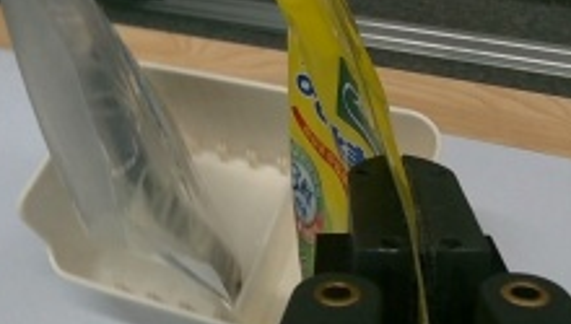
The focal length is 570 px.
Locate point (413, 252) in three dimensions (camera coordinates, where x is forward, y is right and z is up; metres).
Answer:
(0.079, 0.019, -0.013)

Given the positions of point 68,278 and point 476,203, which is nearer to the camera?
point 68,278

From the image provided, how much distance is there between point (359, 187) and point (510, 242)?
0.306 m

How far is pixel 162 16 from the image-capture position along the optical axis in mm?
1521

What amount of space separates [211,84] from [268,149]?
67 millimetres

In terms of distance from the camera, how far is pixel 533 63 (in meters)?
1.186

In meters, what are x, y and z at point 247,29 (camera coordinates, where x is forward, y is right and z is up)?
(1.435, -0.090, 0.332)

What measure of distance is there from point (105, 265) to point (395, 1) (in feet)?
3.721

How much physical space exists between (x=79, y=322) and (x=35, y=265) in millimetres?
63

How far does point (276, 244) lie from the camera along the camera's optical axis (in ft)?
1.256

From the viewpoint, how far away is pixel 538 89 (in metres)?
1.150

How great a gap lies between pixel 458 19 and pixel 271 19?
1.521ft

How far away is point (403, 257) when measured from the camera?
79 mm

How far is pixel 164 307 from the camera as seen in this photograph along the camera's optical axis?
1.104 ft

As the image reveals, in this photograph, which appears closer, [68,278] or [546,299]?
[546,299]

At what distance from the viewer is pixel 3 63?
0.558m

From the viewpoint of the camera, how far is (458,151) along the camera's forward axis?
41.1 centimetres

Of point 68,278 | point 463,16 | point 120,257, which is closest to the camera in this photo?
point 68,278

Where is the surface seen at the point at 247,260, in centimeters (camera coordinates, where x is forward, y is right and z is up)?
(39.5, -2.5, -6.8)

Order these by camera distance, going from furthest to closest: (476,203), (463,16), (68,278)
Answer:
(463,16), (476,203), (68,278)

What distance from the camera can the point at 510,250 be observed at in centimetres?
36.3

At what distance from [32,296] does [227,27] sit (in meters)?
1.124

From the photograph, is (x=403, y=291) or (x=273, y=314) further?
(x=273, y=314)
